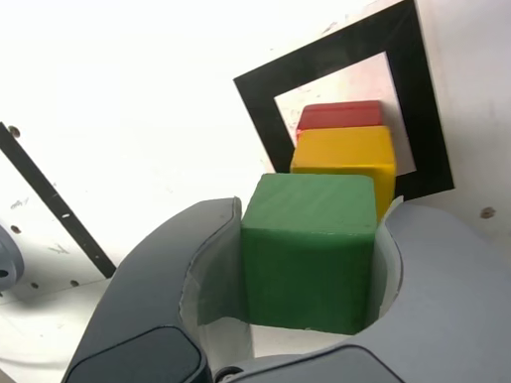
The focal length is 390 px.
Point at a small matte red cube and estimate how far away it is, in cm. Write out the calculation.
Position in the image: (358, 113)
Endpoints: (298, 122), (380, 109)
Size in the image = sqrt((380 - 298)^2 + (122 - 109)^2) = 83 px
Real size ≈ 4.1 cm
Depth = focal length * real size / size in the image = 390 * 4.1 / 83 = 19.3 cm
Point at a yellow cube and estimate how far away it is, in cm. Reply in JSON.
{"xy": [360, 151], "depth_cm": 15.8}
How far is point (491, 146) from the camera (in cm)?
20.8
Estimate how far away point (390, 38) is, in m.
0.190
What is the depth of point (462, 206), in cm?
23.1
